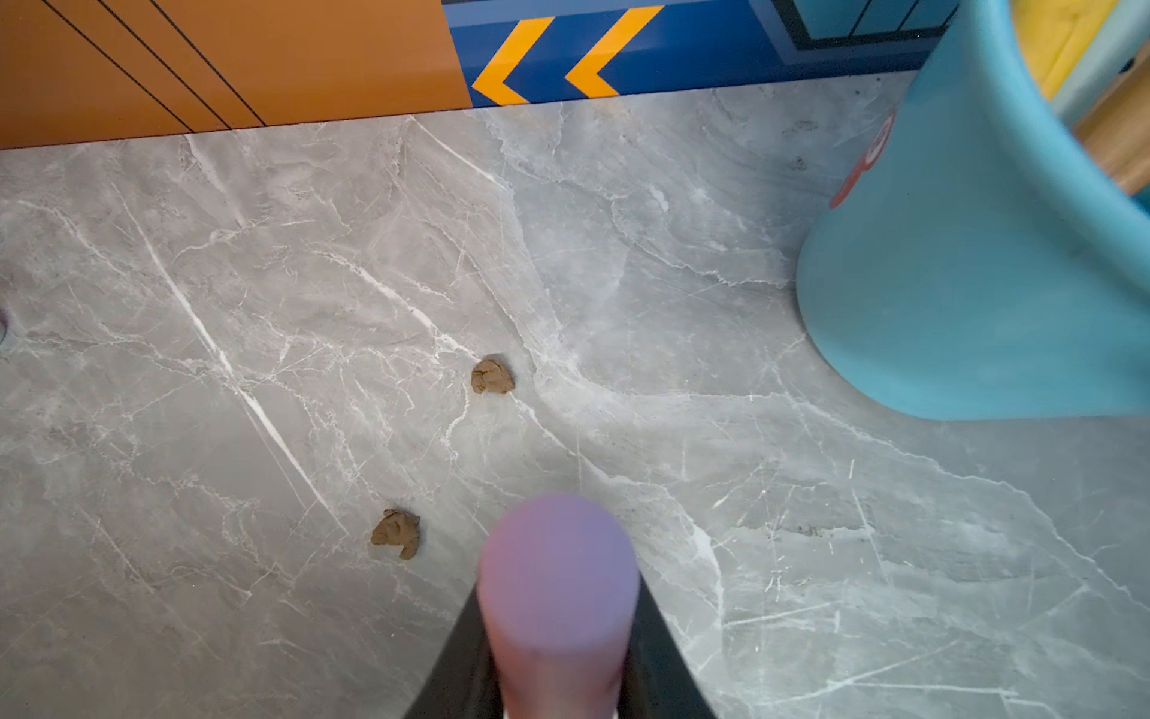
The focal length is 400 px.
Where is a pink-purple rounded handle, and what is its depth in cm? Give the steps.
Position in the image: (584, 582)
Edge pixels: (480, 606), (635, 606)
Apparent size = 635 - 480 = 155 px
Physical size ~ 2.4 cm
Distance from the camera = focal length * physical size / apparent size = 400 * 2.4 / 155 = 6.2 cm
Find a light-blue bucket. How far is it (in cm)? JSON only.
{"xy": [976, 263], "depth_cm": 14.8}
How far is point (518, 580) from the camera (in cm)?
6.3
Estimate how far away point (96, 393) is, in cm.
30.6
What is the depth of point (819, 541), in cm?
24.7
